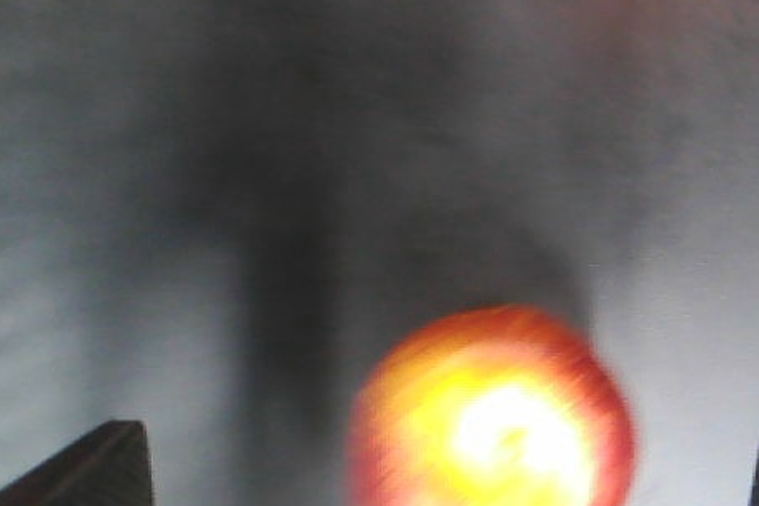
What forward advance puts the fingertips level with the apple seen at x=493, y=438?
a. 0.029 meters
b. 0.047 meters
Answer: b.
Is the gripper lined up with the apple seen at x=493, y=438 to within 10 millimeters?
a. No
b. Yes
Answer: a.
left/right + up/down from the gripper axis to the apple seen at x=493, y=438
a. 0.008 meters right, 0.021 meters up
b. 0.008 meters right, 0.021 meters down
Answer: b.
